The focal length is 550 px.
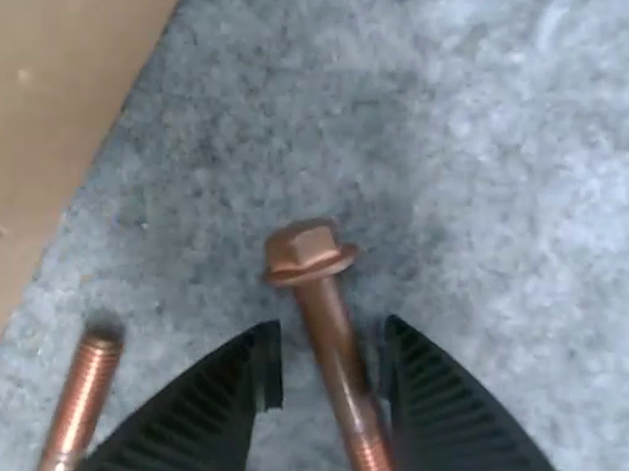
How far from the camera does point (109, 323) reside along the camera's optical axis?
12.8cm

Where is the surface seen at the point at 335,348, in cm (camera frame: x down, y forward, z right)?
(2.4, 11.7, 0.4)

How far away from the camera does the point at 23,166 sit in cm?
9.2

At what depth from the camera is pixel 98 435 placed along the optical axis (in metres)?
0.133

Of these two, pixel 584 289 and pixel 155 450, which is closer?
pixel 155 450

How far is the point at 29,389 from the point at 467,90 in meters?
0.122

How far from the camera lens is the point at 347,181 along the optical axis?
0.120 meters

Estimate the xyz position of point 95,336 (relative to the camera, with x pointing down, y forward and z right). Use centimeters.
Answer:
(2.2, 12.2, -4.9)

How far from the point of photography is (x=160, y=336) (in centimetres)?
12.8

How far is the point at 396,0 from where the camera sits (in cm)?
11.4

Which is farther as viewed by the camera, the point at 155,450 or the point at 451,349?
the point at 451,349

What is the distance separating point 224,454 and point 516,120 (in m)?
0.087

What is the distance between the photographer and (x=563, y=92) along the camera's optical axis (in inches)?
4.51

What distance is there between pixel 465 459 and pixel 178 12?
0.102 m

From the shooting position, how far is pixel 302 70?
11.8 cm

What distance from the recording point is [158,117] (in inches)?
4.76

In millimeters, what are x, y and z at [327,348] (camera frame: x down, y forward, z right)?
(24, 117, 3)

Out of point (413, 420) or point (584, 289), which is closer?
point (413, 420)

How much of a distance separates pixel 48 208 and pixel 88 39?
0.036 m

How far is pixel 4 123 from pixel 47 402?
0.259ft

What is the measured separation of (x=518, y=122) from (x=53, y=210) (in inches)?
3.83
